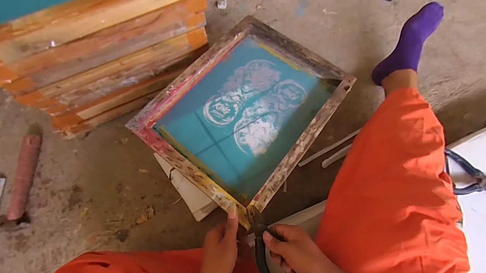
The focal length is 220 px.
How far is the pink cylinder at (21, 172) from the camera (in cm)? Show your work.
Endpoints: (33, 134), (15, 219)
True size ~ 24.7 cm
Size in pixels = sqrt((33 - 15)**2 + (219 - 134)**2) = 87 px
Distance = focal length * true size / size in pixels = 220 * 24.7 / 87 = 62.5 cm
